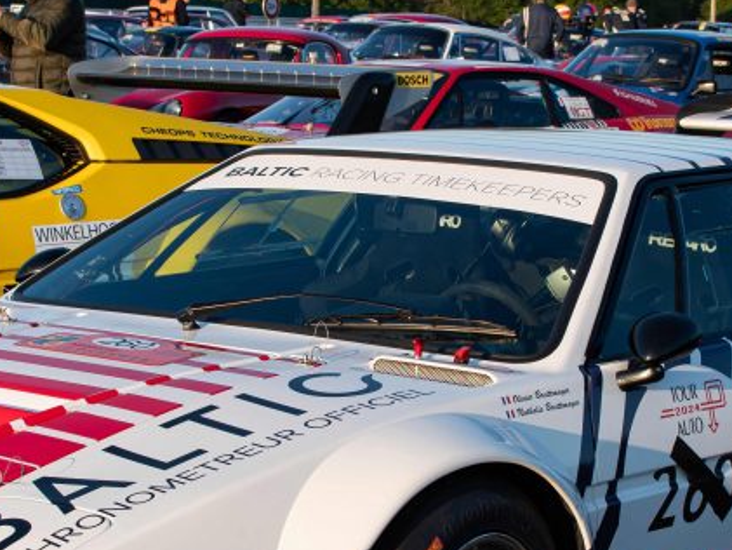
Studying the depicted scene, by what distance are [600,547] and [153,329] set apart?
1206mm

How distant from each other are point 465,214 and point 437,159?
0.30 m

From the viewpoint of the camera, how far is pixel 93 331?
4495 mm

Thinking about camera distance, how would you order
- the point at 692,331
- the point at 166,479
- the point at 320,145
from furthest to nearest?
the point at 320,145 → the point at 692,331 → the point at 166,479

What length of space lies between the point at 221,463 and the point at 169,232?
1589 mm

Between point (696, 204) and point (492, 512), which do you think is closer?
point (492, 512)

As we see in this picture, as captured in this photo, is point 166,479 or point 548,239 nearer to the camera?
point 166,479

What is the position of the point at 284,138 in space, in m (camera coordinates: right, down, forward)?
(-0.43, -0.71, 9.83)

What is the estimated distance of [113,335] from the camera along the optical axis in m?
4.46

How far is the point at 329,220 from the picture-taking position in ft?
15.6

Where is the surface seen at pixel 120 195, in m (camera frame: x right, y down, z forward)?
(-1.02, -0.33, 7.77)

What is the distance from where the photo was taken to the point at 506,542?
3.79 m

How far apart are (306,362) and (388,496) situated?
666mm

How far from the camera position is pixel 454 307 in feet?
14.4

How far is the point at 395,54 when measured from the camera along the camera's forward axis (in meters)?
20.9

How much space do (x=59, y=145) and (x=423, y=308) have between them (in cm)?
366

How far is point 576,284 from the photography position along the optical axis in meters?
4.27

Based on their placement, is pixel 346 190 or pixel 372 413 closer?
pixel 372 413

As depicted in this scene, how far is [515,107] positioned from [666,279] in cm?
869

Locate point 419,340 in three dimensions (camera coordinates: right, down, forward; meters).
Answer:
(0.12, 0.15, 4.23)

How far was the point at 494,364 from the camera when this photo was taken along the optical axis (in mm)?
4113

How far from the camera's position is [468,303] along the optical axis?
14.3 ft

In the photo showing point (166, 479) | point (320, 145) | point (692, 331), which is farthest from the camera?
point (320, 145)
